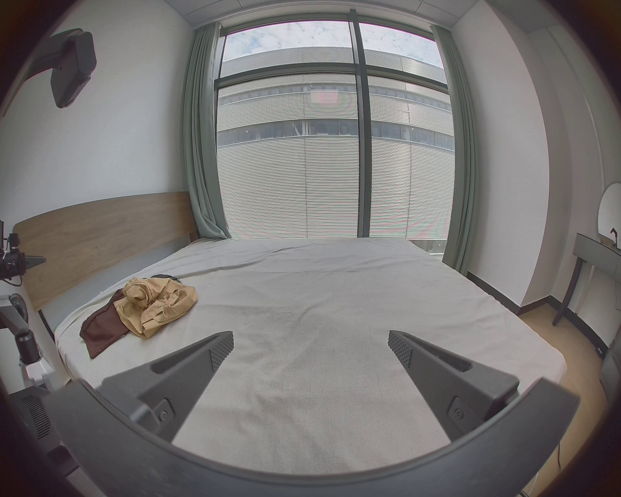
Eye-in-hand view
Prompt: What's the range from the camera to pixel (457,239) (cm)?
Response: 127.1 centimetres

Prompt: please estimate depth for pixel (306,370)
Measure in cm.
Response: 32.3 centimetres

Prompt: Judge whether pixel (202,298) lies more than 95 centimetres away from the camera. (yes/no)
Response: no

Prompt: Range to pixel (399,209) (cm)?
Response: 138.7 centimetres

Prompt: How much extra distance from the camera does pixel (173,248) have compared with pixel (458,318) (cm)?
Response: 75.6 centimetres

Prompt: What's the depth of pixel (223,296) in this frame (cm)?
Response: 60.1 centimetres

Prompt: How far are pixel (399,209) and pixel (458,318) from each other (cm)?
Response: 118.5 centimetres

